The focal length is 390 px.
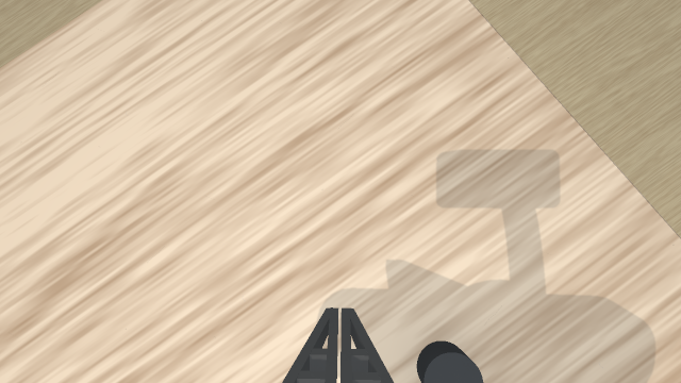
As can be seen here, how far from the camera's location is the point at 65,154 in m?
0.29

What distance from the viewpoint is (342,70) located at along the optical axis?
0.938 ft

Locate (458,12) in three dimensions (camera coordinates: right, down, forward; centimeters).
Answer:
(8.7, -13.2, 28.8)

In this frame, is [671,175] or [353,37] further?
[671,175]

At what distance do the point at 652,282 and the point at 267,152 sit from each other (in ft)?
0.88

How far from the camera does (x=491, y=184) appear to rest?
0.27 m

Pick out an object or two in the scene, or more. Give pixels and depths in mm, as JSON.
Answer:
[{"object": "cap", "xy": [446, 365], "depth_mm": 218}]

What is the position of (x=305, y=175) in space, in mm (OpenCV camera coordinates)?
(-24, -12, 275)

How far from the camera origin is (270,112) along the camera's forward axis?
284 millimetres

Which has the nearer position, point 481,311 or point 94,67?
point 481,311

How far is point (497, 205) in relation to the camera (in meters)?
0.26

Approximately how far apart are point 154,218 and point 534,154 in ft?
0.88

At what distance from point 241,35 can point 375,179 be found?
15.0 centimetres

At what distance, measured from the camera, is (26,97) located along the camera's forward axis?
0.30 metres

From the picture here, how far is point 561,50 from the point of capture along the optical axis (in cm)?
123.1

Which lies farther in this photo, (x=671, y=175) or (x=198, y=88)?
(x=671, y=175)

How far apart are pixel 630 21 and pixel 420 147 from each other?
1384mm

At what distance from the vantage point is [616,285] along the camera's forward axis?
9.82 inches
